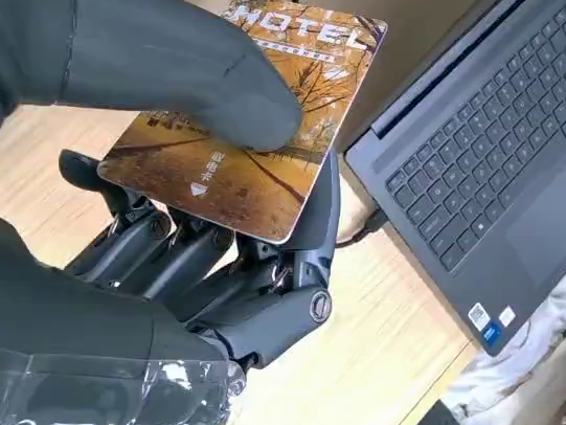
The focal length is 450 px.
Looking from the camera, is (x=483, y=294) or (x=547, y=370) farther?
(x=547, y=370)

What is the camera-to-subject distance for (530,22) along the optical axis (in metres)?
0.38

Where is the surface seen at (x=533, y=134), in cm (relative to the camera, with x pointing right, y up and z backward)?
(22.5, 7.0, -39.9)

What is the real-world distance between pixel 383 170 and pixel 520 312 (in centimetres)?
21.2

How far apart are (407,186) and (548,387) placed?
0.54 metres

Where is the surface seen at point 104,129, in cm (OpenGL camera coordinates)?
(-11.6, 5.4, -29.6)

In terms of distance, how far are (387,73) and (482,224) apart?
15.7 cm

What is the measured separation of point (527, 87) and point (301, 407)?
1.109 feet

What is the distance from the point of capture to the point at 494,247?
40.4cm

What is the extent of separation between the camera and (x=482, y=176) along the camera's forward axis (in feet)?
1.27

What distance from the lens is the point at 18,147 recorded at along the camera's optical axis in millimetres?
280

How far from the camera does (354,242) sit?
0.36 meters

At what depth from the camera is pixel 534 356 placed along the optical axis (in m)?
0.70

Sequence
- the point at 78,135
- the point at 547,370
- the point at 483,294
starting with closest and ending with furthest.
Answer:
the point at 78,135 → the point at 483,294 → the point at 547,370

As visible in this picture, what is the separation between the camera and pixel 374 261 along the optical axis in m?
0.38

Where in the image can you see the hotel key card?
[255, 188]

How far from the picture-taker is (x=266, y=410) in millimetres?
367

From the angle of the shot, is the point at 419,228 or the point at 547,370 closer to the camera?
the point at 419,228
